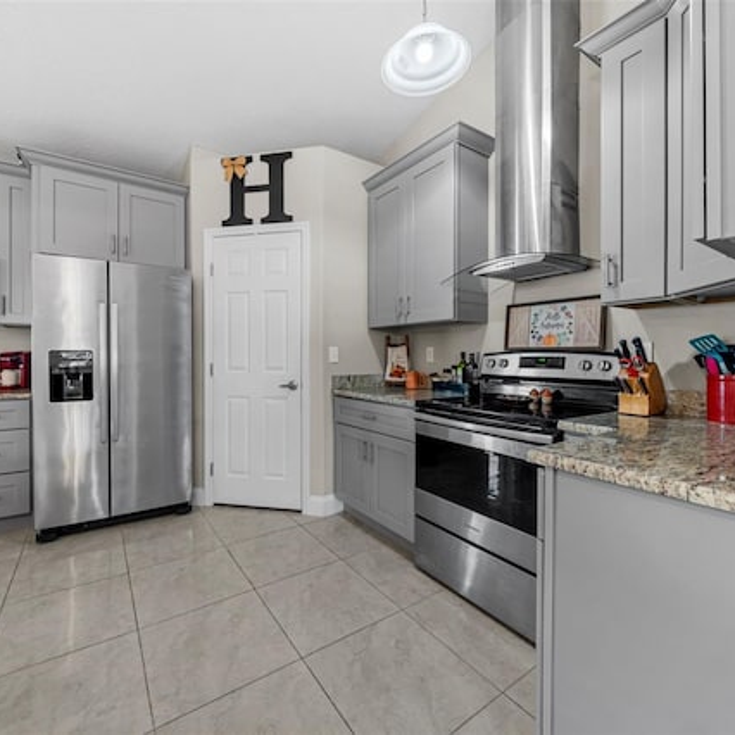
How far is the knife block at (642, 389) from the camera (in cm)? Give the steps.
Opposite edges: (646, 362), (646, 417)
True size ≈ 22.7 cm
Size in pixels = 417 - 362 = 55 px
Focal length ≈ 410 px
Depth = focal length * true size / size in pixels = 410 * 22.7 / 55 = 169.2 cm
